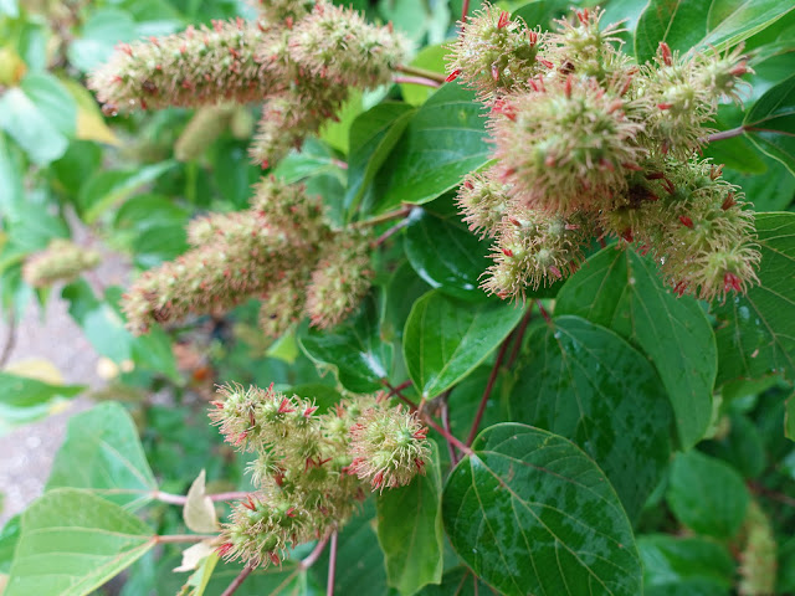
**Question:** What's the length of the vector from the green leaf at pixel (599, 404) to the seed cluster at pixel (309, 465)? I need it in mm. Leave out the unit.
**Answer:** 125

**Question:** Range to the green leaf at pixel (599, 404)? I need it in mm. Leave out the unit.
**Answer:** 315

**Question:** Compare the depth of the reddish stem at pixel (488, 389) and the seed cluster at pixel (309, 465). Which is farther?
**Answer:** reddish stem

**Question:** please estimate depth for the cluster of spiky fruit at pixel (600, 154)
I need it in mm. Leave out the unit.
**Answer:** 201

**Question:** What's the camera's distance to the flower cluster at pixel (257, 265)? I need it in mm. Leave out the unit.
**Answer:** 334

**Question:** Now find how far the flower cluster at pixel (257, 265) is from the reddish stem at pixel (488, 389). I need it in mm. Leave out the unit.
**Answer:** 112

**Question:** Let me know the depth of the spot at pixel (794, 117). I need it in mm. Leave out the unit.
**Answer:** 278

**Question:** Estimate the distance that separates the spot at pixel (627, 399) and the cluster of spiky fruit at pixel (600, 154). I need it in mm. Leave out the unit.
**Answer:** 143

